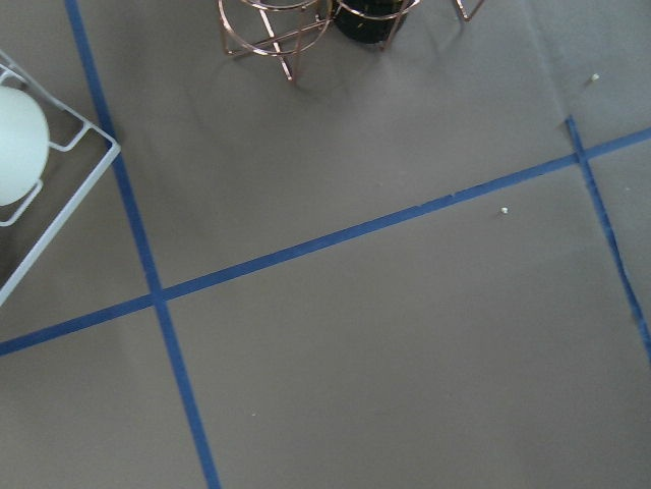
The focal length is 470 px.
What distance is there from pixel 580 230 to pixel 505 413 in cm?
18.2

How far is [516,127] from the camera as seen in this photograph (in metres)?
0.44

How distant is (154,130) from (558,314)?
15.42 inches

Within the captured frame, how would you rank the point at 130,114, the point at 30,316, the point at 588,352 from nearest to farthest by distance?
the point at 30,316
the point at 130,114
the point at 588,352

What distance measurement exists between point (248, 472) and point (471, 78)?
0.40m

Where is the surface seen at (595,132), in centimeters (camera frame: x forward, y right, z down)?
(45.3, 25.8, -11.0)

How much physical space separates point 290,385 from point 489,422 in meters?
0.18

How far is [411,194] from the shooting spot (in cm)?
42.3

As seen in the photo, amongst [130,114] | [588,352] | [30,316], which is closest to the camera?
[30,316]

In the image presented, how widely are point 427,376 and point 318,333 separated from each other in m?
0.10

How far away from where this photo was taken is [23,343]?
14.54 inches

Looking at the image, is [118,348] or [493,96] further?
[493,96]

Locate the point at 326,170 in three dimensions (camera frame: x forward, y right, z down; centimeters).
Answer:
(41.4, 0.0, -6.7)

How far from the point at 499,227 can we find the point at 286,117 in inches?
8.50

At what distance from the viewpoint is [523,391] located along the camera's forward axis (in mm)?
419

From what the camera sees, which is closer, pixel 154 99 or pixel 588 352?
pixel 154 99

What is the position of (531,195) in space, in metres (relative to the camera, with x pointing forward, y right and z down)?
(0.438, 0.190, -0.048)

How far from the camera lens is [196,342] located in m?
0.39

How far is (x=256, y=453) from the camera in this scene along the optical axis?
0.38 metres

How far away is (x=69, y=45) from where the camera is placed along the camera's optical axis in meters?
0.40

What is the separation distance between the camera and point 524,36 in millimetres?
452

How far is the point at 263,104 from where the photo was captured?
412 millimetres

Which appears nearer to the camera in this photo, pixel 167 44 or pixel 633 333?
pixel 167 44
